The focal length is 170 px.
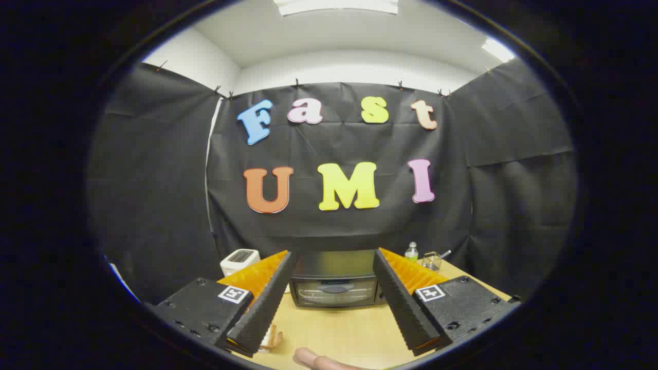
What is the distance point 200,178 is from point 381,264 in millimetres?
1151

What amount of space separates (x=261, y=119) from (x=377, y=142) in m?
0.836

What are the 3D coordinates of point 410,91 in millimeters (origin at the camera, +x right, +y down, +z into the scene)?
(691, -1031, 1125)

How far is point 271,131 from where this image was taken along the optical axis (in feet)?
3.347

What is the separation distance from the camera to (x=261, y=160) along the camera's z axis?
0.979 meters

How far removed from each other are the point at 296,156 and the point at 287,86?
758mm

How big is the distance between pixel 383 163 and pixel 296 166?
0.542 metres

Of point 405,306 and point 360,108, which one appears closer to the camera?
point 405,306

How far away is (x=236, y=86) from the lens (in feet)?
3.636

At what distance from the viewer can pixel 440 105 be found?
1071 mm

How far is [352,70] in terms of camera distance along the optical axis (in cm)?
114.2

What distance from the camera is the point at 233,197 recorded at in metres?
0.908

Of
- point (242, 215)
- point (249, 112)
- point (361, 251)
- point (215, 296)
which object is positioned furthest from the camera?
point (249, 112)

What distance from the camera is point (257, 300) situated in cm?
6.4

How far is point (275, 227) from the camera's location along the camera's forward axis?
90.5 centimetres

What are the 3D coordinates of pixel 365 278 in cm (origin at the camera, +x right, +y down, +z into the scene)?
(9.0, 28.0, 40.8)

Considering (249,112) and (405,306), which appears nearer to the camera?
(405,306)

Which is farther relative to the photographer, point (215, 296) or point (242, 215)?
point (242, 215)

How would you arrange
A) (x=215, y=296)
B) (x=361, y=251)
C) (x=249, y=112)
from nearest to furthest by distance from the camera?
(x=215, y=296)
(x=361, y=251)
(x=249, y=112)

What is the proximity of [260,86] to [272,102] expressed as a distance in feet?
1.128

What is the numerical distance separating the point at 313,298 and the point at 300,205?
60.8 cm

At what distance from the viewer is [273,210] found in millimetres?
922

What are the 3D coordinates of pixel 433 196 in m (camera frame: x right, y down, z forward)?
(0.643, 0.035, 0.944)
